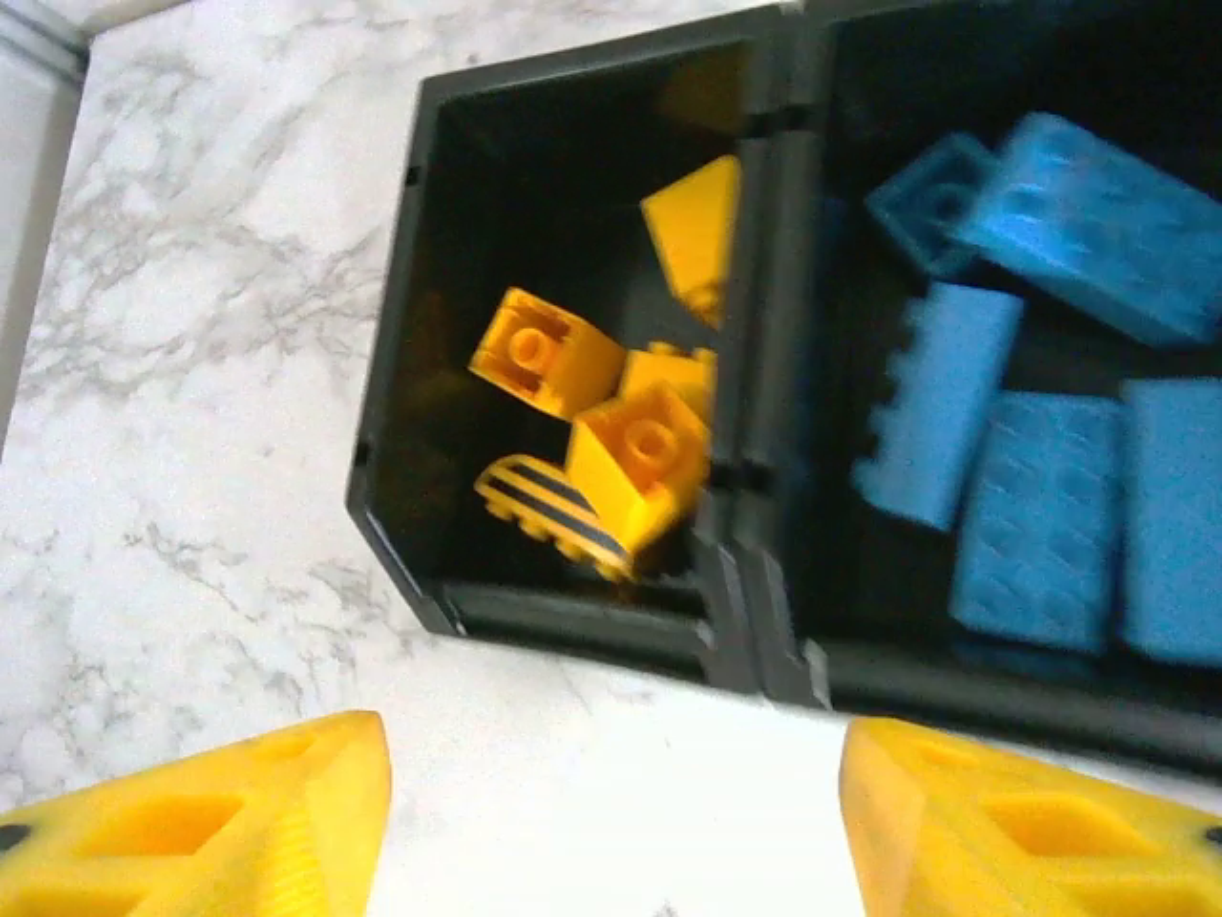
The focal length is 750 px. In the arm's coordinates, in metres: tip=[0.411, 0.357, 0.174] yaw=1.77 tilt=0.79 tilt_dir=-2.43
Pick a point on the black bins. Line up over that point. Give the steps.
Black bins: at (764, 640)
Going straight down, the gripper lands at: (816, 699)
Gap right in the image ≈ -0.009 m
Gap up in the image ≈ 0.014 m
Image right, in the arm's axes = (cos(yaw), sin(yaw)) = (cos(1.77), sin(1.77)) = (-0.198, 0.980)
Image up, in the arm's axes = (-sin(yaw), cos(yaw)) = (-0.980, -0.198)
Move = gap right · image right + gap up · image up = -0.009 · (-0.198, 0.980) + 0.014 · (-0.980, -0.198) = (-0.012, -0.012) m
New position = tip + move = (0.411, 0.357) + (-0.012, -0.012) = (0.399, 0.345) m
Distance to move = √((-0.012)² + (-0.012)²) = 0.017 m
Lined up already (within 0.02 m)? 0.017 < 0.02, so yes
